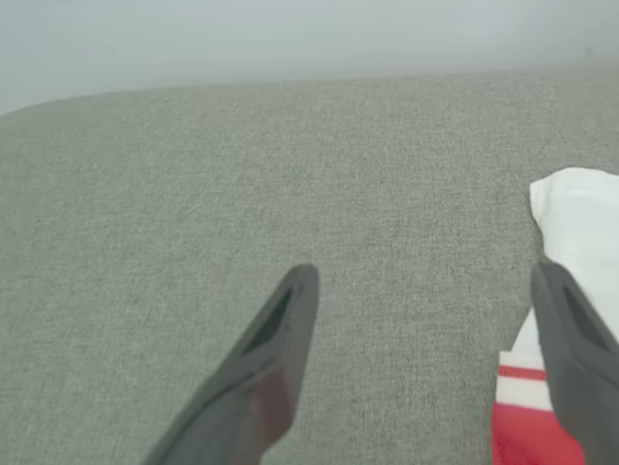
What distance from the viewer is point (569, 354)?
0.245 ft

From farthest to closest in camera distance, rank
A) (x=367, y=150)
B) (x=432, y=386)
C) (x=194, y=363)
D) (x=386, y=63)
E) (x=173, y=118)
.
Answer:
(x=386, y=63) → (x=173, y=118) → (x=367, y=150) → (x=194, y=363) → (x=432, y=386)

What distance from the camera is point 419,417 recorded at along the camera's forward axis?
177 millimetres

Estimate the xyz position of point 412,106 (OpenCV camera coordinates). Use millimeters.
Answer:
(59, -72, 301)

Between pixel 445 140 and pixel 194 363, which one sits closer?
pixel 194 363

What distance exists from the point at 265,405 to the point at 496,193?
0.185 m

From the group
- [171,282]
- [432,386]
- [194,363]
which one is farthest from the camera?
[171,282]

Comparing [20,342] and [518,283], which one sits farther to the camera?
[20,342]

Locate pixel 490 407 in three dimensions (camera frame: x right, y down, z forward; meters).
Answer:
(0.062, 0.060, 0.172)

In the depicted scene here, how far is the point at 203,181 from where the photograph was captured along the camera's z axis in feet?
0.960

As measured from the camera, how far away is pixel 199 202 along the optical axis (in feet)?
0.923

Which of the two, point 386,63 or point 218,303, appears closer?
point 218,303

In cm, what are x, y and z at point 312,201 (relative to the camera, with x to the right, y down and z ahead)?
(0.3, -1.5, 26.1)

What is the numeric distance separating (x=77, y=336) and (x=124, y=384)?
38 millimetres

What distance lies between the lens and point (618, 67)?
29.6 cm

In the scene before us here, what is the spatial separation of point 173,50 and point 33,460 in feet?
1.229

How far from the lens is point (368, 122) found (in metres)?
0.298

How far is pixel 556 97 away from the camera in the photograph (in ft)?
0.928

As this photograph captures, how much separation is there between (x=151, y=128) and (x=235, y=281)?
0.148m

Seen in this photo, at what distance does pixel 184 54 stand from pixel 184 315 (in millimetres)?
328

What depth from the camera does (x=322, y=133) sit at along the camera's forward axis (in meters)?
0.302

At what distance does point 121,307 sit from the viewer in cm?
24.6

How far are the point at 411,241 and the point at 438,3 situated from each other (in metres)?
0.282
